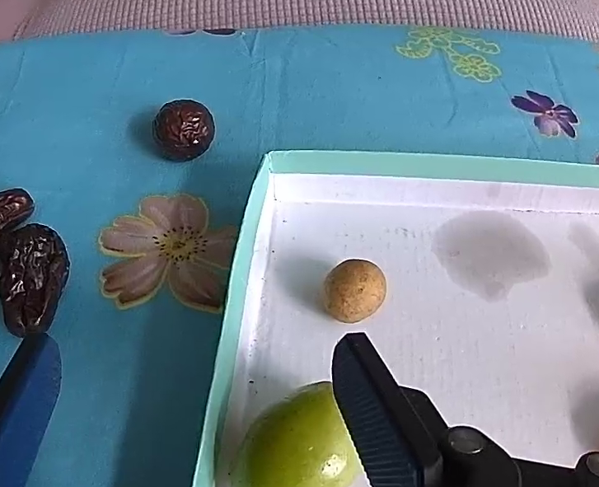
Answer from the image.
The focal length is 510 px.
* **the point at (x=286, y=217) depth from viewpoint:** 24.4 centimetres.
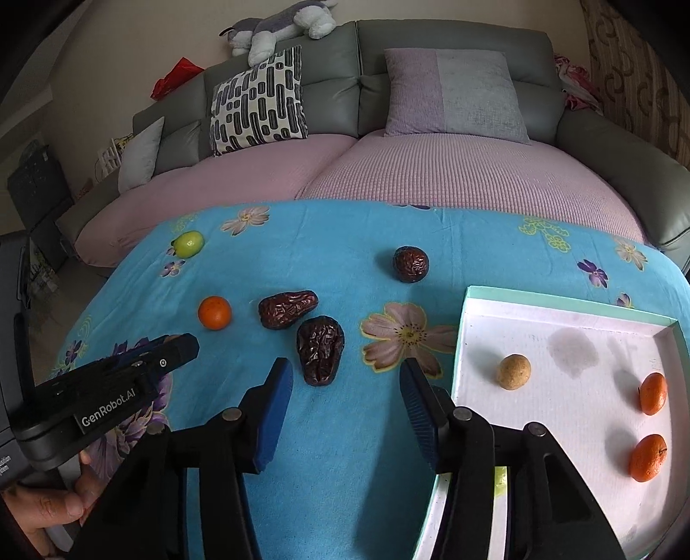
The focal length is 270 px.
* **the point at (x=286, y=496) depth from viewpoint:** 13.5 centimetres.
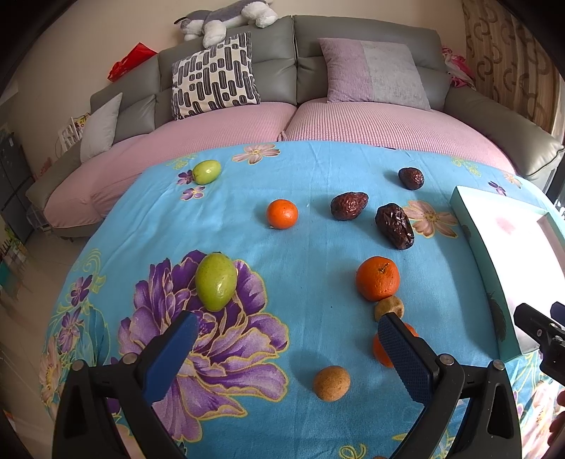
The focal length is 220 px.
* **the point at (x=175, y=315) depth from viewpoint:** 18.0 centimetres.
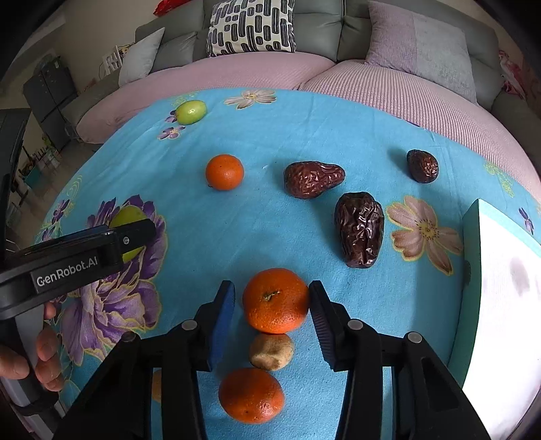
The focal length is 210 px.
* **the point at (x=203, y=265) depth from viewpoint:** 14.6 centimetres.
